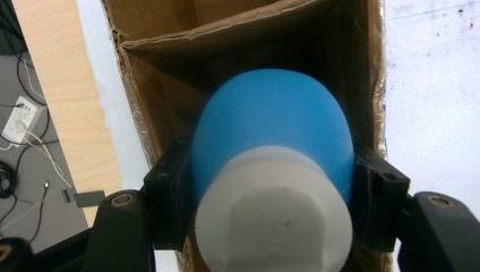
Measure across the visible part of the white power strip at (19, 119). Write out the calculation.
True span ~ 10.2 cm
Edge pixels: (11, 116), (33, 126)
Span in the image = sqrt((33 - 11)**2 + (126 - 116)**2) = 24 px
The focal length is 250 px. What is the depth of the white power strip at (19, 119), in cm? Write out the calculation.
Distance = focal length * true span / span in the image = 250 * 10.2 / 24 = 106.2 cm
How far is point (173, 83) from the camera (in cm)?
14.6
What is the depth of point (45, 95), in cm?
30.9
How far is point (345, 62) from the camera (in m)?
0.112
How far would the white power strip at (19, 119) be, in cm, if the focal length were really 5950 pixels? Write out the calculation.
Distance = focal length * true span / span in the image = 5950 * 10.2 / 24 = 2528.7 cm
